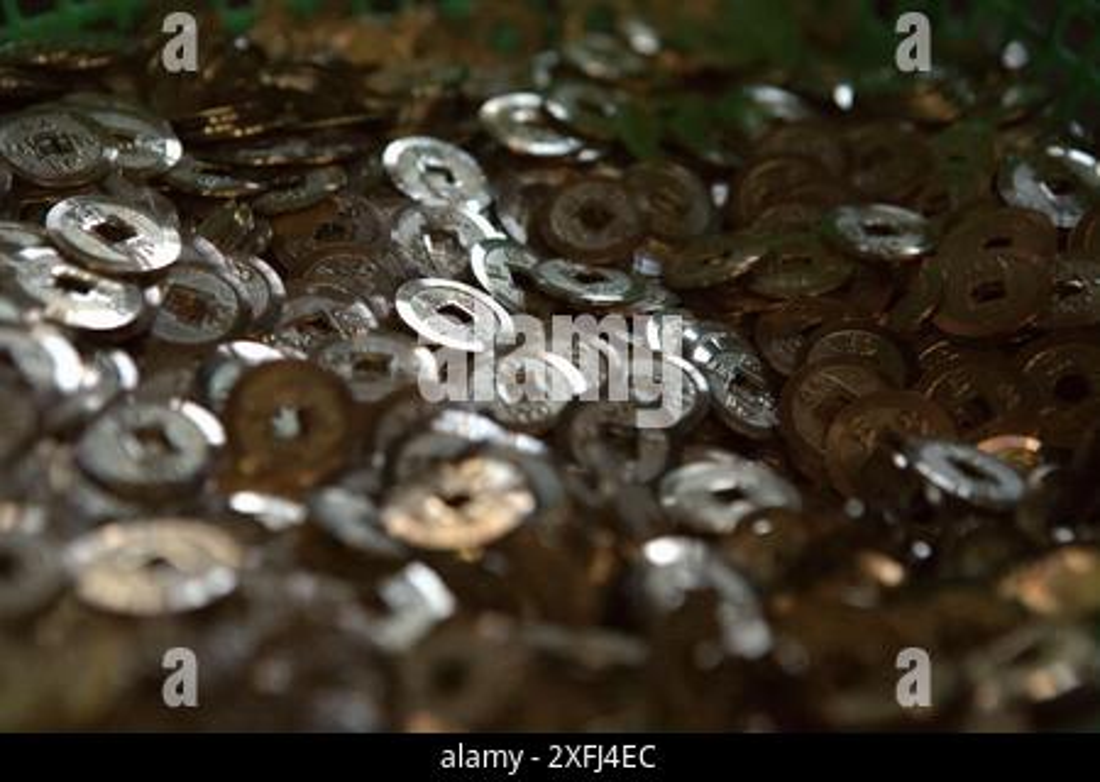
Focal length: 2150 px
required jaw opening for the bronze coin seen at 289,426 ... 21 mm.
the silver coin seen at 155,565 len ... 24 mm.
